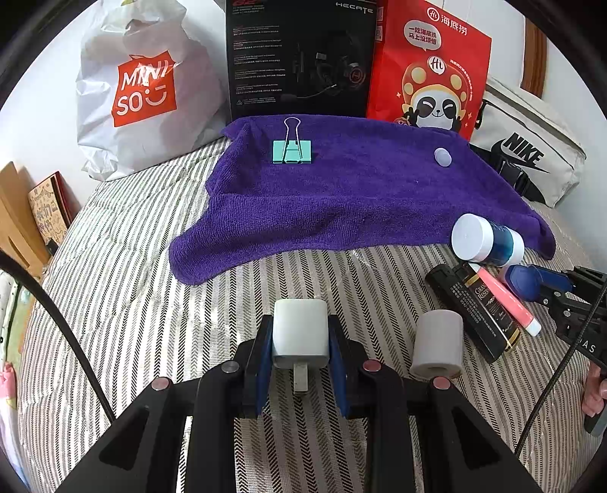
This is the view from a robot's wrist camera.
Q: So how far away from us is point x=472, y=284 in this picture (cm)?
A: About 13.3 cm.
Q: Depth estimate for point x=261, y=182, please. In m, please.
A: The camera is 0.203 m from point x=261, y=182.
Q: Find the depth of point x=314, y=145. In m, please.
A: Estimated at 0.267 m.
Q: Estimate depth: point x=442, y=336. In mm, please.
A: It's about 97 mm away.
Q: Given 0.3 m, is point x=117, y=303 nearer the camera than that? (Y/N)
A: Y
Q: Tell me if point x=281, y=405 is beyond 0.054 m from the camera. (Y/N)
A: Y
